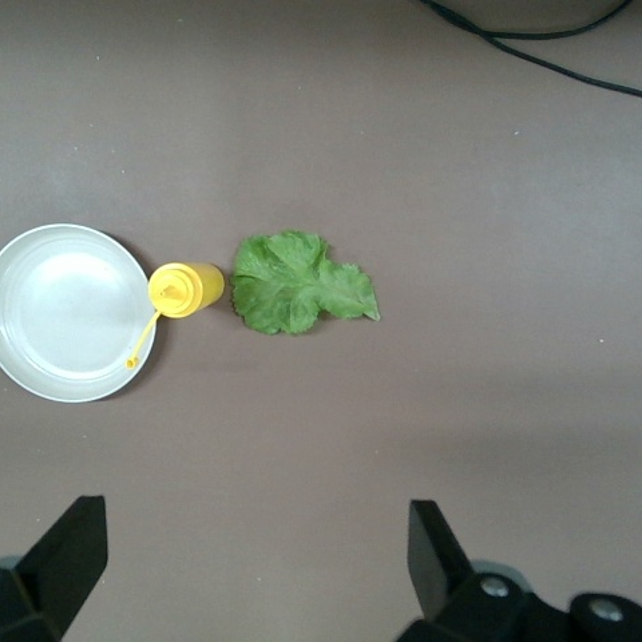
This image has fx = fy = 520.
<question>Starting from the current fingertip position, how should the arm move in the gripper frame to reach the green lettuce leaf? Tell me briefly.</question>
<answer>I'd say 0.1in right, 2.3in up and 15.9in forward.</answer>
